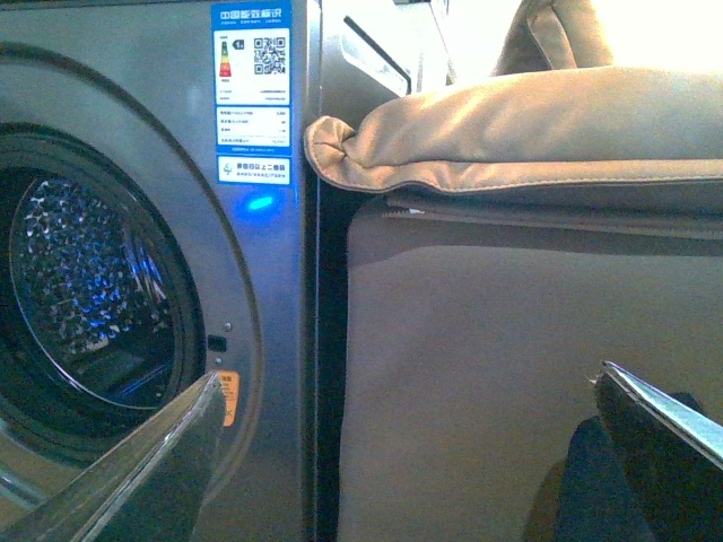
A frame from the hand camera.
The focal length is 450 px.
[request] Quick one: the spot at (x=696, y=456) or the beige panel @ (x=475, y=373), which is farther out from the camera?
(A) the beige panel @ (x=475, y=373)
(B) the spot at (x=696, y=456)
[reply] A
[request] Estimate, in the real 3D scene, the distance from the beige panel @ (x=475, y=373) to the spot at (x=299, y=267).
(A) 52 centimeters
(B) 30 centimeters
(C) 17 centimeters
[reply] C
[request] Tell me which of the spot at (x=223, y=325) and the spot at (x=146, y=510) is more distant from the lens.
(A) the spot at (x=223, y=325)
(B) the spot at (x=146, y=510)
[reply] A
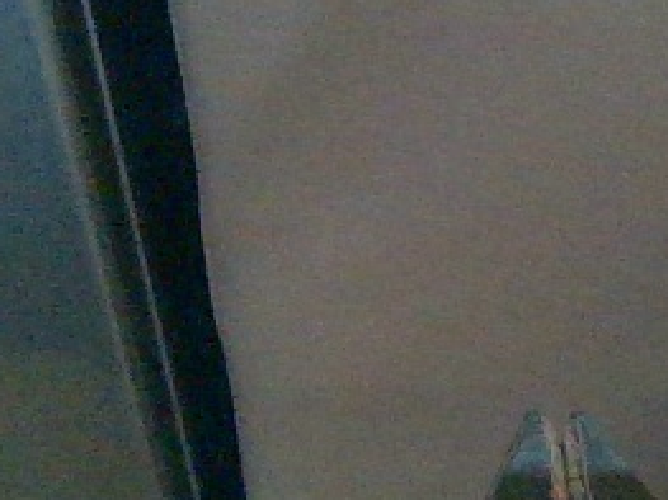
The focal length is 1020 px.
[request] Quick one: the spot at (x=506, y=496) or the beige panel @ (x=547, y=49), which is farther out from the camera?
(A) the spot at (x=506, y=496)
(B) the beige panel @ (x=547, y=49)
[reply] B
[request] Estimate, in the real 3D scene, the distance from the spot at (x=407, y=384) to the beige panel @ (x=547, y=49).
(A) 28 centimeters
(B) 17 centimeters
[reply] B
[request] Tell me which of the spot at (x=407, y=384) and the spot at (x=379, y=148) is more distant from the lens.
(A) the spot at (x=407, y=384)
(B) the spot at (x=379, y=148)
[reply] A
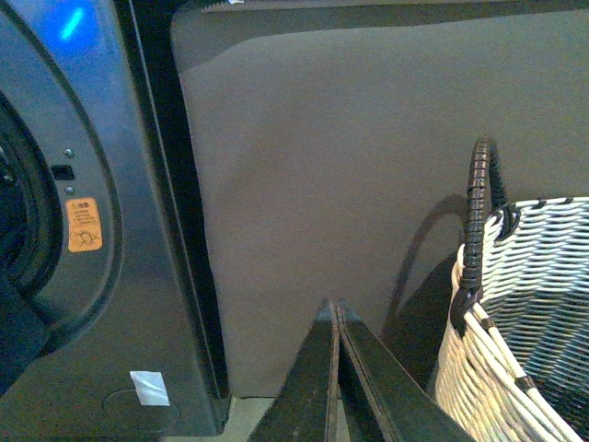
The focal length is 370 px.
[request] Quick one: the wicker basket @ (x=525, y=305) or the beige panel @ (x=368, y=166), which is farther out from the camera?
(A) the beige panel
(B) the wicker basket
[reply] B
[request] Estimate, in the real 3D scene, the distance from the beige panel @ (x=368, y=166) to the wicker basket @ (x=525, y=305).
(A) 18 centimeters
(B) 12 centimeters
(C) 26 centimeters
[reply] C
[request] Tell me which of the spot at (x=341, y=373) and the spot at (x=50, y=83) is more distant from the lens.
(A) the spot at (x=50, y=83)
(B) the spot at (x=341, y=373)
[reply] A
